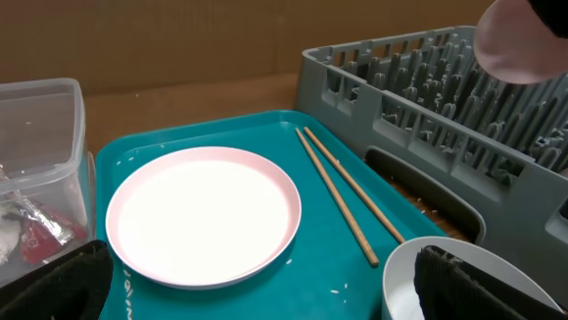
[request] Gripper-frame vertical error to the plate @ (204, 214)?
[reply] down: 13.3 centimetres
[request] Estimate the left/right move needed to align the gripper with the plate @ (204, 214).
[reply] left: 6.2 centimetres
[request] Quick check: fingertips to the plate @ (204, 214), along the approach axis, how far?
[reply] 18.8 centimetres
